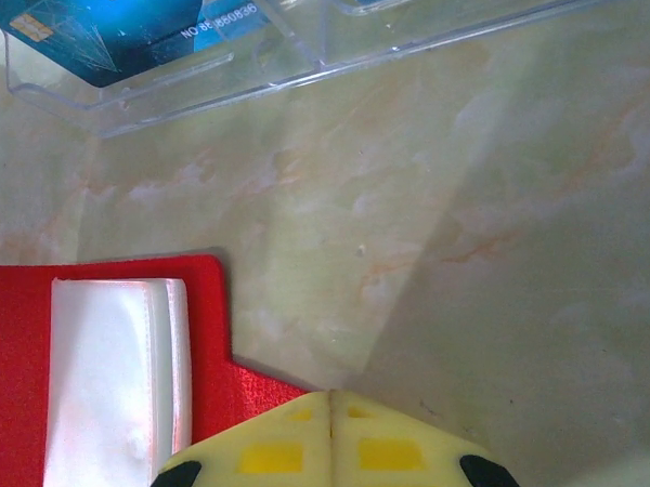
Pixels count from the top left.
need distance pixel (549, 452) to pixel (296, 5)
A. 18.8 cm
B. 11.9 cm
-> B.
Pixel (296, 5) is how far from the camera?
A. 5.8 cm
B. 3.0 cm
C. 22.0 cm
D. 11.3 cm
-> D.
Out of pixel (304, 120) and pixel (533, 342), which one is the farther away?
A. pixel (304, 120)
B. pixel (533, 342)
-> A.
Tell me the distance from the camera to pixel (525, 253).
A. 8.0 cm
B. 19.6 cm
C. 30.8 cm
D. 12.5 cm
-> A.
Which of pixel (54, 178) and pixel (549, 452) is the camera farther from?
A. pixel (549, 452)
B. pixel (54, 178)
-> B.
does pixel (449, 142) exceed 20 cm in distance from the camera
A. No
B. Yes
-> A.
Checking: how far is pixel (533, 342) from pixel (449, 142)?
A. 2.3 cm
B. 4.3 cm
-> B.
